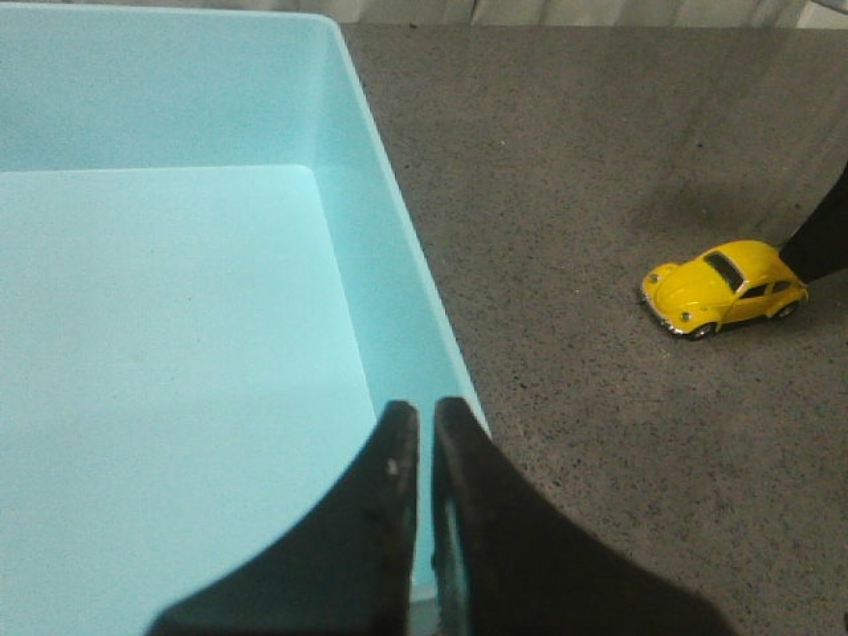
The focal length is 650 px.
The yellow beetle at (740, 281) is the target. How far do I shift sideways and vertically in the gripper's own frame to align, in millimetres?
190 to the right, 59 down
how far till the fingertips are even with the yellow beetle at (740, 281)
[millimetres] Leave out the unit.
265
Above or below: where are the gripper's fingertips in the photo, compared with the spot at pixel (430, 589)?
above
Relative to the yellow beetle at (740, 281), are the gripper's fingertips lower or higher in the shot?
lower
